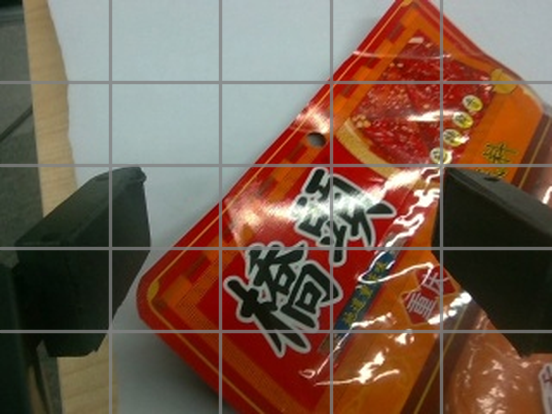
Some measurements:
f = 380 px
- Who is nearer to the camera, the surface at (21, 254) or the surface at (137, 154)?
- The surface at (21, 254)
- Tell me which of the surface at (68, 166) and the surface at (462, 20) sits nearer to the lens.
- The surface at (68, 166)
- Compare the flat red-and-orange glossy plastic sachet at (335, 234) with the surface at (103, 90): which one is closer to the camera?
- The flat red-and-orange glossy plastic sachet at (335, 234)
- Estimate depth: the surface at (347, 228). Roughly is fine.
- 13 centimetres
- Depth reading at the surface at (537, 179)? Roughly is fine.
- 14 centimetres
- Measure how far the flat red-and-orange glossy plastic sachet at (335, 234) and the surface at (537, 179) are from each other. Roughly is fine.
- 8 centimetres
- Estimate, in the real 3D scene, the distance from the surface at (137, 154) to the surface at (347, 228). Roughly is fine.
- 8 centimetres
